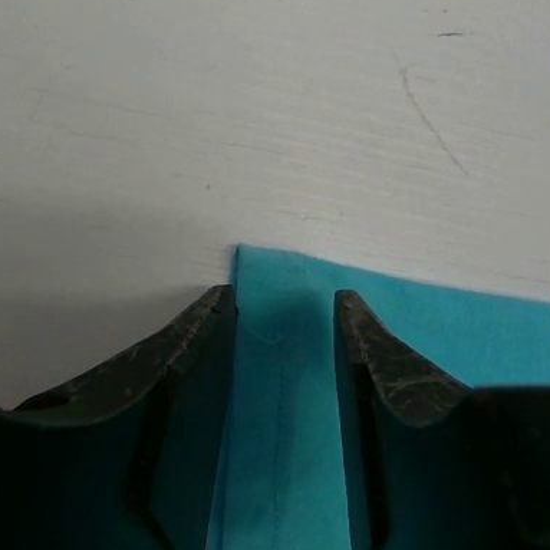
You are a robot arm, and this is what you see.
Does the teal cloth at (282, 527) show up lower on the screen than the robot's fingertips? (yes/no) yes
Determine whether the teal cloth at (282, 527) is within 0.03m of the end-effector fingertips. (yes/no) no
